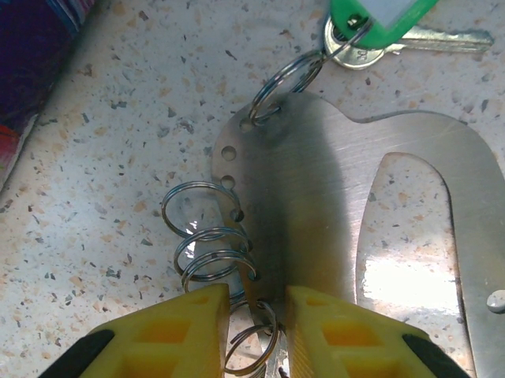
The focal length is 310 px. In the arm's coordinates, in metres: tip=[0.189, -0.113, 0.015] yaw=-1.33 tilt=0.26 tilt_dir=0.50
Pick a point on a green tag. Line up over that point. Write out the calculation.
Green tag: at (393, 16)
Where the gripper would land: (258, 288)
Error right in the image ≈ 0.034 m
Error up in the image ≈ 0.080 m
Image right, in the arm's axes = (cos(yaw), sin(yaw)) = (cos(-1.33), sin(-1.33)) = (0.238, -0.971)
Image up, in the arm's axes = (-sin(yaw), cos(yaw)) = (0.971, 0.238)
Move = error right · image right + error up · image up = 0.034 · (0.238, -0.971) + 0.080 · (0.971, 0.238) = (0.086, -0.014) m
New position = tip + move = (0.189, -0.113) + (0.086, -0.014) = (0.275, -0.127) m
Length of the move = √(0.086² + (-0.014)²) = 0.087 m
Lined up already (within 0.02 m)? 0.087 ≥ 0.02, so no
